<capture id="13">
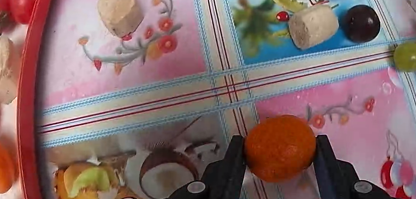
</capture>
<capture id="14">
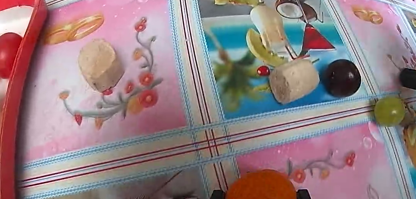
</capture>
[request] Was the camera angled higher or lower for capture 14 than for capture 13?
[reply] higher
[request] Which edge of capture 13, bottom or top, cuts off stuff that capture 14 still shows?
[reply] top
